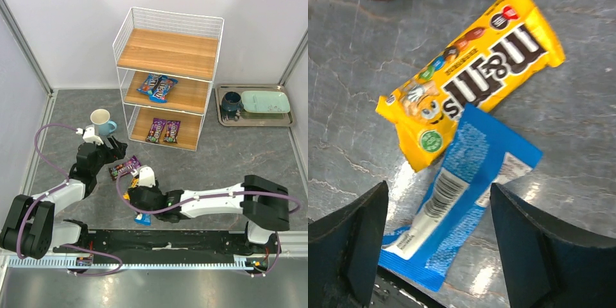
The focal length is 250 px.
Operator: Taking depth into account, what's the distance between the blue bag at (459, 202) and the spot at pixel (506, 224), in cm? Number only.
Robot: 6.2
Operator: which is deeper the spot at pixel (480, 71) or the spot at pixel (397, 276)
Robot: spot at pixel (397, 276)
Operator: What's the length of the vector from the yellow bag at (472, 77) to the spot at pixel (480, 110), in cm? Number only.
Robot: 2.7
Operator: Quick one: the spot at pixel (506, 224) or the yellow bag at (472, 77), which is farther out from the camera?
Robot: yellow bag at (472, 77)
